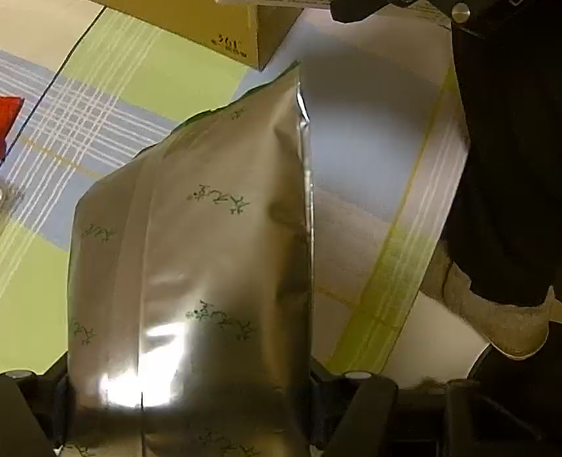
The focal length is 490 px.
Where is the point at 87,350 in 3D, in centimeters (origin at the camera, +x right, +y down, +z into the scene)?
(-4.7, 3.1, 11.2)

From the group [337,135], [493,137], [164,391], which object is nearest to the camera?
[164,391]

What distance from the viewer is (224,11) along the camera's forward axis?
1.209ft

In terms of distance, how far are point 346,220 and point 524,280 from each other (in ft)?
0.84

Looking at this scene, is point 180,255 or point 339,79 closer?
point 180,255

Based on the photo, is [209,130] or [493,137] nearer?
[209,130]

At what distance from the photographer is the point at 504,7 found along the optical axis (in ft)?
0.47

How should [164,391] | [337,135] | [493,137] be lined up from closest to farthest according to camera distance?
[164,391] < [493,137] < [337,135]

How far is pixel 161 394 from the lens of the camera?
0.11 metres

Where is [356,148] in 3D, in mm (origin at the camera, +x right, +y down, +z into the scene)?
(66, -69, 416)

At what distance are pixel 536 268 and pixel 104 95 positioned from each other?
1.573 feet

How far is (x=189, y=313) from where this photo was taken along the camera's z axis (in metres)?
0.11

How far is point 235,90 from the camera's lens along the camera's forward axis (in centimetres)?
42.6

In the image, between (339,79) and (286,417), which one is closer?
(286,417)

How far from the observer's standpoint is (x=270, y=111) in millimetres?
126

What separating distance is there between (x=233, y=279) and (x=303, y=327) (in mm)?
21

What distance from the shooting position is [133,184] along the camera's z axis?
12.8 cm

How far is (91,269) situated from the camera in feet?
0.40

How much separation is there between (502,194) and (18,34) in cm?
51.1

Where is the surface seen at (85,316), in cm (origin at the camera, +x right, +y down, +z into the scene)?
(-5.0, 2.3, 11.6)

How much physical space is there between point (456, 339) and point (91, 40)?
62.7 cm

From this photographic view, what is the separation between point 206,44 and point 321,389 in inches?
15.30

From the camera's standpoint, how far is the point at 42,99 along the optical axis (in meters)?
0.42
